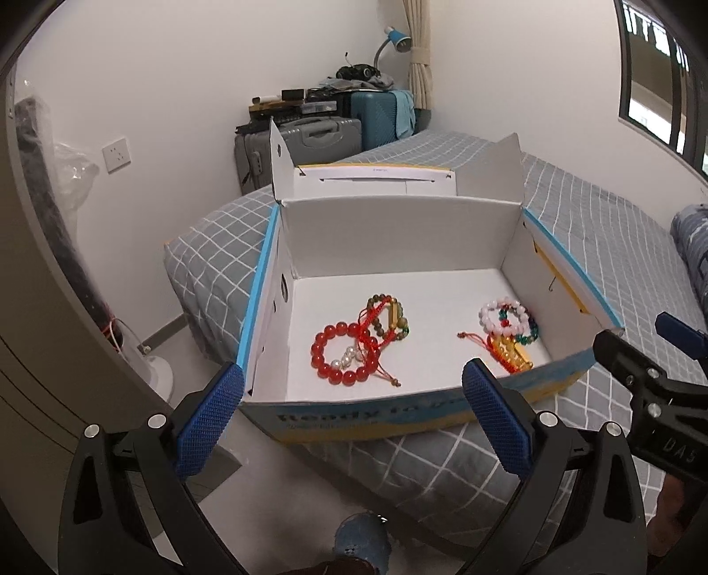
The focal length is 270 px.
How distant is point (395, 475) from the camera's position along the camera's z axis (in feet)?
0.73

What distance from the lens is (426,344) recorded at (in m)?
0.30

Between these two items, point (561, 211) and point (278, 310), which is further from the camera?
point (561, 211)

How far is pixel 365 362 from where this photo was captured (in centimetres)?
27.7

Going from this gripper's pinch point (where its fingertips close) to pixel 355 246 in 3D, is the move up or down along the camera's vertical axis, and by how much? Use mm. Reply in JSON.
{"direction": "up", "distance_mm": 92}

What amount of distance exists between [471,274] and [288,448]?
715 mm

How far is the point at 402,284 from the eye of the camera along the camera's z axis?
0.37m

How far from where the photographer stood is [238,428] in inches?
29.69

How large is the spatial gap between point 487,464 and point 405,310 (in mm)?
209

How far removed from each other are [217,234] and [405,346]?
0.40 meters

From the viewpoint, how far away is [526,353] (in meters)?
0.28

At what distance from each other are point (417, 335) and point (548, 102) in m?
1.30

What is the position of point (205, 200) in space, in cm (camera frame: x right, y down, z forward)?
(-55.0, -33.6, 87.1)

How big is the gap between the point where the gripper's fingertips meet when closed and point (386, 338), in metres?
0.18

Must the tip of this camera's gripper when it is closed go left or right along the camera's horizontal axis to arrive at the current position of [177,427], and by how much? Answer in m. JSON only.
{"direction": "left", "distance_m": 0.053}

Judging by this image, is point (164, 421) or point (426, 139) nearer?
point (164, 421)

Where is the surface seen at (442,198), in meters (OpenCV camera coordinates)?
(0.112, -0.113, 0.311)

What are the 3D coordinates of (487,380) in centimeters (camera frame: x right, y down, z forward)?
(5.0, 3.4, 8.8)

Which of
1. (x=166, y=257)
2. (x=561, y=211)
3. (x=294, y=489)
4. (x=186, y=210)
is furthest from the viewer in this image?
(x=186, y=210)

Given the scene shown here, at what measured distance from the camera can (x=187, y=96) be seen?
1.992 ft

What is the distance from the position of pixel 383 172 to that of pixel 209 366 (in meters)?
0.87

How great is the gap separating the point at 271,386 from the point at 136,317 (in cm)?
99.6

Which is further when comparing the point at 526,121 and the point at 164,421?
the point at 526,121

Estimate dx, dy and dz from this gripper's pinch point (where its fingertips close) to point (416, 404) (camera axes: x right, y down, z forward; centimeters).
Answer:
(4.1, 3.7, 2.7)

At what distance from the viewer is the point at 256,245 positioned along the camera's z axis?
437 mm

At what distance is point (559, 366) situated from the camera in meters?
0.17

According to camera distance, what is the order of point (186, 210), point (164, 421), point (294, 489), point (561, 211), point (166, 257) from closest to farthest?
point (164, 421)
point (166, 257)
point (294, 489)
point (561, 211)
point (186, 210)
